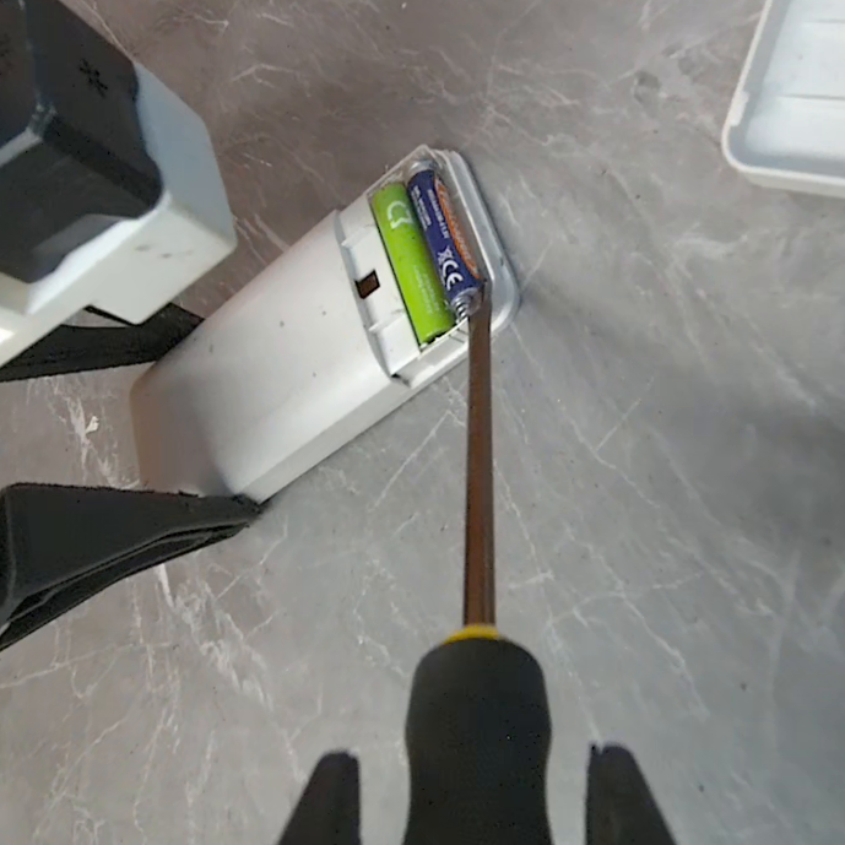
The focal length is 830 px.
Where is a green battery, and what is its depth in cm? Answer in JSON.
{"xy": [395, 216], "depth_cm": 21.0}
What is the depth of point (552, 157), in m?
0.21
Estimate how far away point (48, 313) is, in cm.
13.9
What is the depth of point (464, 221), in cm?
20.7
